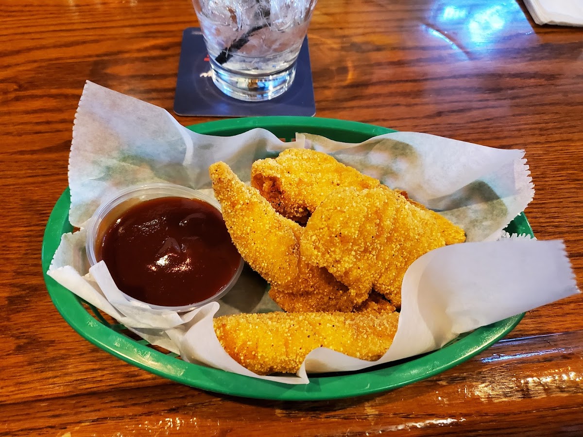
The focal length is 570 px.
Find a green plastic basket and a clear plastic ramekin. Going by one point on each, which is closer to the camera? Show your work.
Green plastic basket: pixel (238, 382), depth ≈ 23.4 cm
Clear plastic ramekin: pixel (133, 200), depth ≈ 31.0 cm
Compare the depths: 23.4 < 31.0
Closer to the camera: green plastic basket
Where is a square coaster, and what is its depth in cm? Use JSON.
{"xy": [225, 105], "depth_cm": 38.7}
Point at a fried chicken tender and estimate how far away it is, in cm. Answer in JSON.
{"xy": [302, 336], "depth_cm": 24.7}
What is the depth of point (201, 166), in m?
0.323
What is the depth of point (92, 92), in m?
0.290
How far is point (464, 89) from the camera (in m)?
0.424
